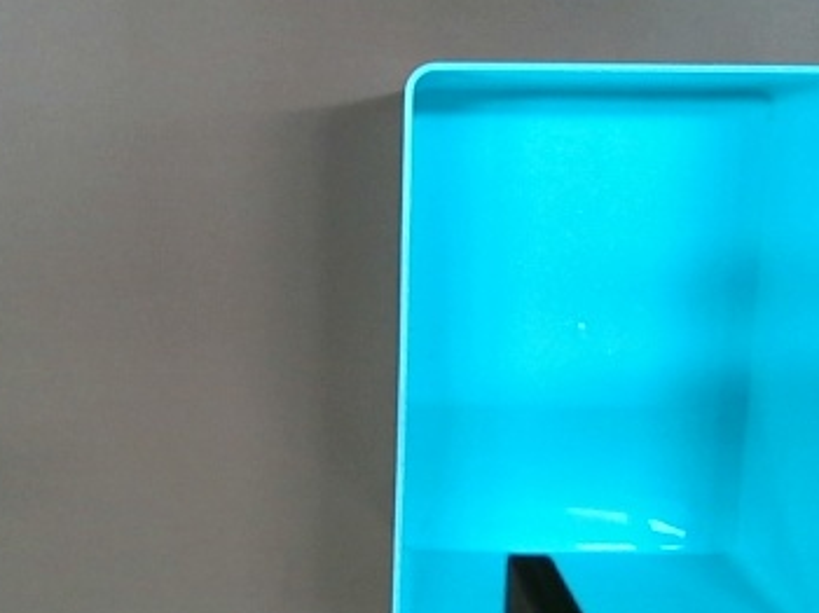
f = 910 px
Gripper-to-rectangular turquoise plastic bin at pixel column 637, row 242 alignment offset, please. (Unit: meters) Adjust 0.217 metres to the right and 0.013 metres up.
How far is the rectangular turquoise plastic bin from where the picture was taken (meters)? Its depth is about 0.554 metres.
